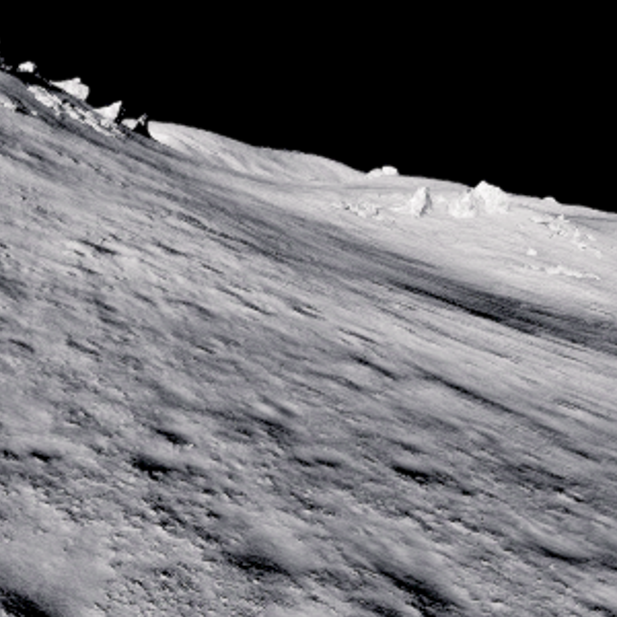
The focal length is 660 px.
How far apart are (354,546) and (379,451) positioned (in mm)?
3138

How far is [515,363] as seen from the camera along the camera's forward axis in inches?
793

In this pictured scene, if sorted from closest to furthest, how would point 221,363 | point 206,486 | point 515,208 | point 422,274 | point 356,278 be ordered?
point 206,486 < point 221,363 < point 356,278 < point 422,274 < point 515,208

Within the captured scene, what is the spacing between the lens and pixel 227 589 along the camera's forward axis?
6.11 meters

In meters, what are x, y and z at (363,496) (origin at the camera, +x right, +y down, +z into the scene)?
(0.73, 2.59, 8.92)

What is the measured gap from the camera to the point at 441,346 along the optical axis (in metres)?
19.6

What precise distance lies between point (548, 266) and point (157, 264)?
41.1 meters

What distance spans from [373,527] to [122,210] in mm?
21759

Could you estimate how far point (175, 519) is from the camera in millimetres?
7106

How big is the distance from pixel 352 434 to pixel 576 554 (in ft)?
12.1

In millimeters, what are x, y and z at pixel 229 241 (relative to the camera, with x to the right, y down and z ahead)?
(-3377, -2613, 27820)

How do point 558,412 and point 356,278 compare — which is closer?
point 558,412

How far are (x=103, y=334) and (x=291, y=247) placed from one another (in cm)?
1875

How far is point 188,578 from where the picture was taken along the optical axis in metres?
6.10

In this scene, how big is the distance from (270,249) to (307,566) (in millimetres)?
22656

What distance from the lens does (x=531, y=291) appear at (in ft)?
152

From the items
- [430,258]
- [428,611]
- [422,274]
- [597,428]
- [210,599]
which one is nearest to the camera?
[210,599]

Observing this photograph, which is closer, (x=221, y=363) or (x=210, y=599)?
(x=210, y=599)

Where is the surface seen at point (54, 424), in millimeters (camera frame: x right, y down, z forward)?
(-3491, 1569, 8528)

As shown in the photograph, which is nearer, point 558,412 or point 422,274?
point 558,412

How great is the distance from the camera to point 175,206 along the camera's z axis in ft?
107

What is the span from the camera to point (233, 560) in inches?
261

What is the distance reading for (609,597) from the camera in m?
8.03
